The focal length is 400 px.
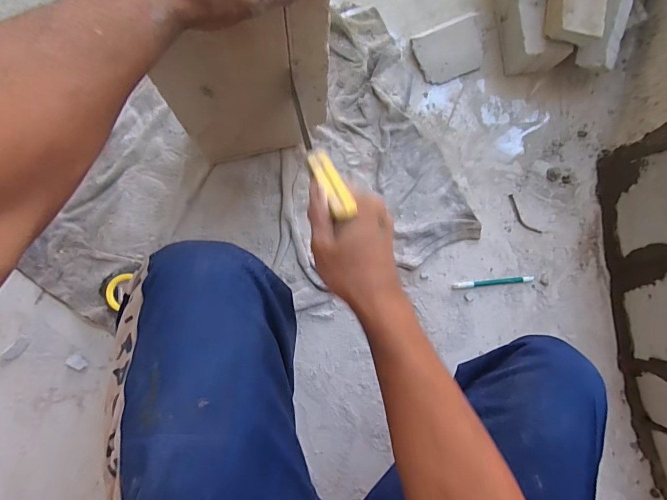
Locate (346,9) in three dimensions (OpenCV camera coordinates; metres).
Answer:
(0.023, -0.407, 0.684)

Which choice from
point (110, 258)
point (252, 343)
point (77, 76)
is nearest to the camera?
point (77, 76)

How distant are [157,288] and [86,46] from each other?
0.681 ft

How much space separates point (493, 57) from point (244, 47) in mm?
500

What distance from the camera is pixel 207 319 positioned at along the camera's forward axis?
1.222 ft

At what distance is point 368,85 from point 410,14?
0.15 meters

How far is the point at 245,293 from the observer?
1.312 feet

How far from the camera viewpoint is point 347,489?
2.124 feet

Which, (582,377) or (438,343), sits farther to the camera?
(438,343)

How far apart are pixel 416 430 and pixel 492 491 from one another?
6.5 centimetres

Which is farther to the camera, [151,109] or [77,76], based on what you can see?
[151,109]

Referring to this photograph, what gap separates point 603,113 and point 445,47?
317mm

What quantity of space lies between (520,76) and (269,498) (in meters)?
0.75

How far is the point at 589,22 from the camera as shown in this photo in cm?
60.2

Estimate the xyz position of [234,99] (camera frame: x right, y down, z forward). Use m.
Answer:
(-0.123, -0.188, 0.507)

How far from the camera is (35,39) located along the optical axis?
0.22 m

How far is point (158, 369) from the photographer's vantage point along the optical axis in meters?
0.36

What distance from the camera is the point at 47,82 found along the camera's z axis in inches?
8.59

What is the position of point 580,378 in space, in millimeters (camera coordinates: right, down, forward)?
(267, 139, 412)

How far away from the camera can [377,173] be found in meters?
0.68

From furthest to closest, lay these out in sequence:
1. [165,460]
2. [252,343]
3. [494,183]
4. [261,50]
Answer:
[494,183] > [261,50] > [252,343] > [165,460]

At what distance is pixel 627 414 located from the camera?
2.210 feet

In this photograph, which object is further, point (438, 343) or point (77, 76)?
point (438, 343)
